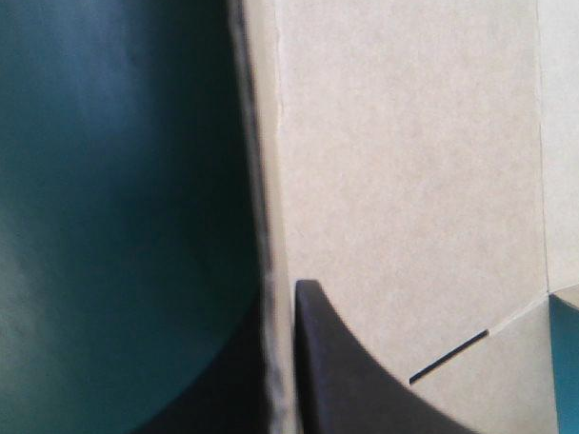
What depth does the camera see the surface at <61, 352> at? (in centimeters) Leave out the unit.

20.1

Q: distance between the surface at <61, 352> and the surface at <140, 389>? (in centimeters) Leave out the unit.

3.8

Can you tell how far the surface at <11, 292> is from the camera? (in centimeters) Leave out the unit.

19.2

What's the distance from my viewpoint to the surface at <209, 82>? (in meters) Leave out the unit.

0.201

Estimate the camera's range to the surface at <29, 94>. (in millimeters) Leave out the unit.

180

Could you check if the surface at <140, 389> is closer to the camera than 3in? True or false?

false

